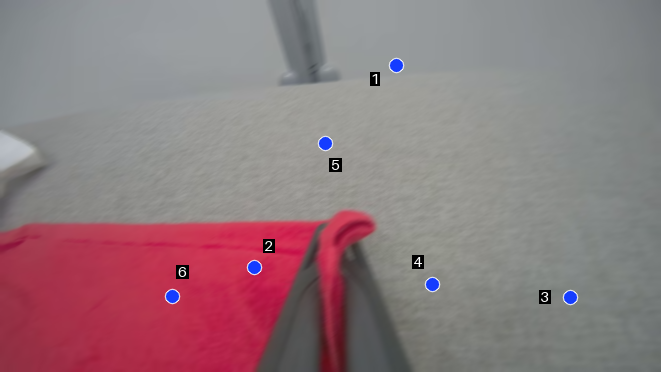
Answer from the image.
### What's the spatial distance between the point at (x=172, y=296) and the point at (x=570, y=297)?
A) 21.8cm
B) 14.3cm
B

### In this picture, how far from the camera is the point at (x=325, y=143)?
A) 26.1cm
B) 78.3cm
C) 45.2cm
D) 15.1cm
D

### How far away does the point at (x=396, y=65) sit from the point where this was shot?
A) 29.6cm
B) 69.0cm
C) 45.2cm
C

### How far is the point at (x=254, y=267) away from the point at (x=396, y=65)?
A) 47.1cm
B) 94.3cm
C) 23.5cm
A

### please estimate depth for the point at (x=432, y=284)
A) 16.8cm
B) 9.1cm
B

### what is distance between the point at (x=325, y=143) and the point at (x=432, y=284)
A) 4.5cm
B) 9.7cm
B

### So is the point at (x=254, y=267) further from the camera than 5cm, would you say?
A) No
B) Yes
B

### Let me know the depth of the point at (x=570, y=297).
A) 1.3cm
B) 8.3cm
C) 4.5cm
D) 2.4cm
B

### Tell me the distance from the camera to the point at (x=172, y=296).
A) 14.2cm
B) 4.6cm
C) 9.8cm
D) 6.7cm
C

